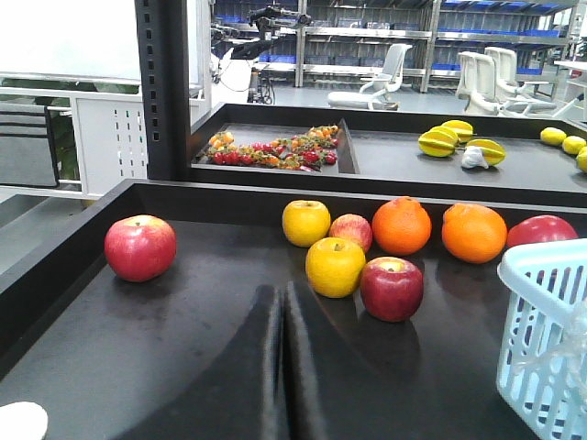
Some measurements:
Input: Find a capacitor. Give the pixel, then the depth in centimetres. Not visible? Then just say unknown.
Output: unknown
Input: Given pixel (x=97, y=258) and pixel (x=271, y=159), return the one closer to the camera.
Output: pixel (x=97, y=258)
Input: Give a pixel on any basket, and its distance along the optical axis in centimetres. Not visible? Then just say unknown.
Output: (x=542, y=339), 38.7 centimetres
